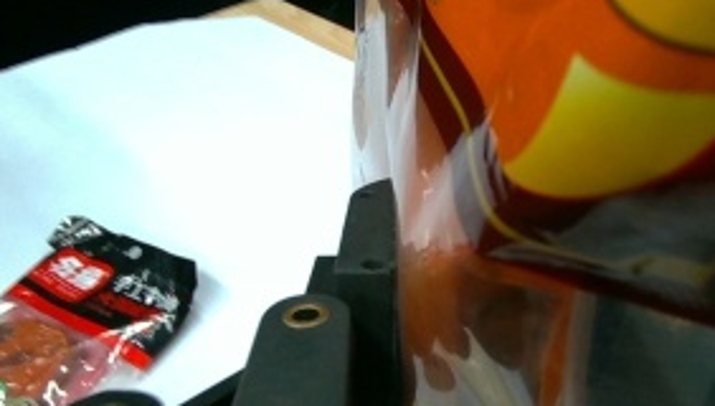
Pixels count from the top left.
**Camera-wise, the spot at (259, 234) or the spot at (138, 72), which is closer?**
The spot at (259, 234).

**Please give distance of the spot at (270, 173) from the spot at (57, 183).**
15.9 centimeters.

**Let me know the depth of the spot at (110, 224).**
40.3 centimeters.

**How far does the spot at (57, 183) lie from the point of view of this shot?**
43.8 centimeters.

